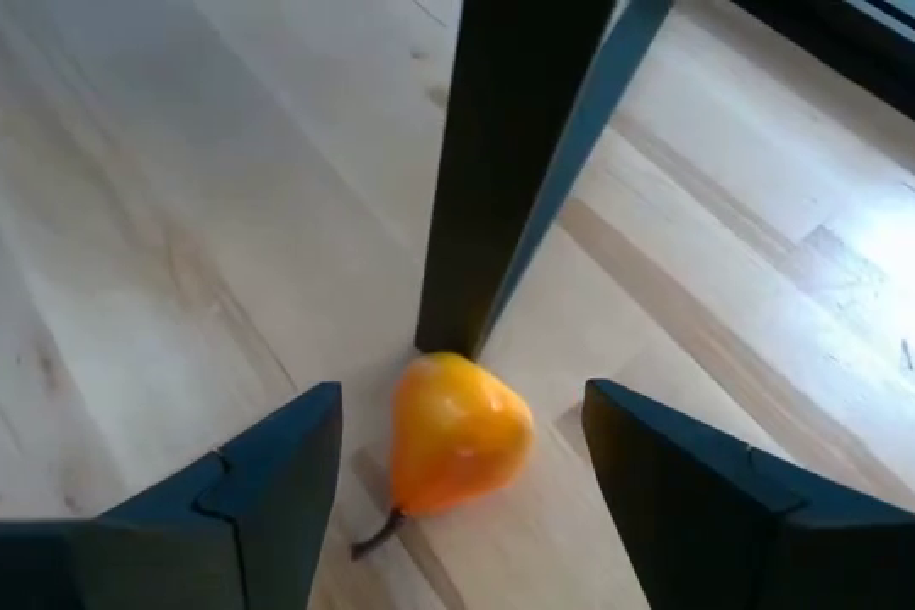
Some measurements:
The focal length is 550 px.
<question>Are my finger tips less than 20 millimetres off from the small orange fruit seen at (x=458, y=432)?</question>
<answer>Yes</answer>
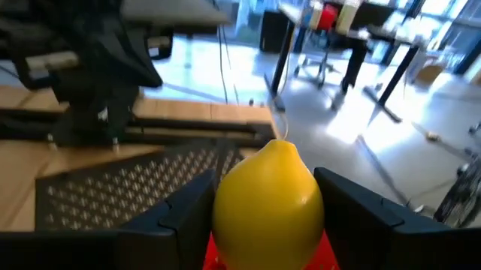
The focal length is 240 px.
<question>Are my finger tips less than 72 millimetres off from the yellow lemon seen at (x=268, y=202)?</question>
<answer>Yes</answer>
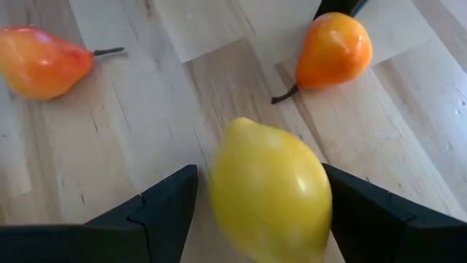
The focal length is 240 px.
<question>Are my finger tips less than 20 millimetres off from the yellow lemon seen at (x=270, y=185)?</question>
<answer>No</answer>
